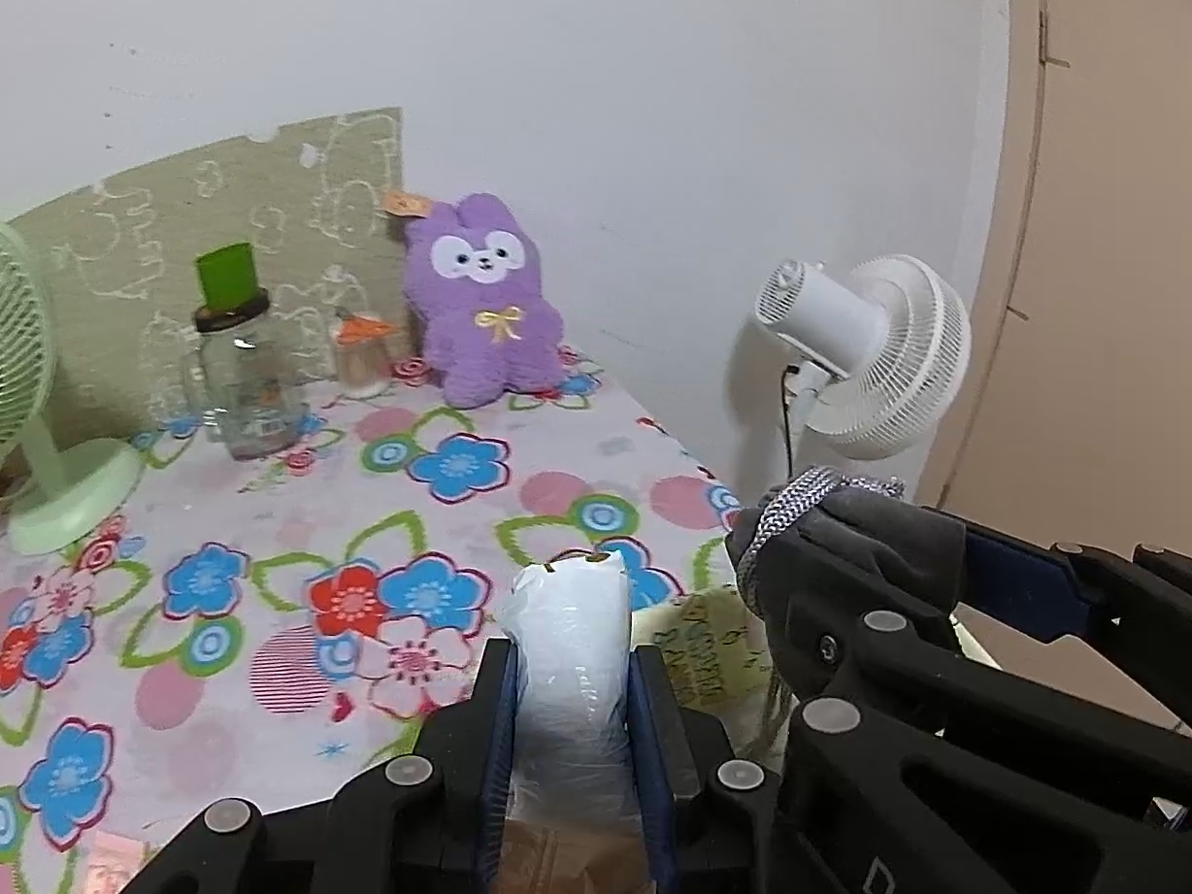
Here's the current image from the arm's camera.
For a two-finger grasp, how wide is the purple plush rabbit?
0.118 m
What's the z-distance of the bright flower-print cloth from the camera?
0.338 m
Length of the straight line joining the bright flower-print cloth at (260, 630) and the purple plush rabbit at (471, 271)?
0.364 m
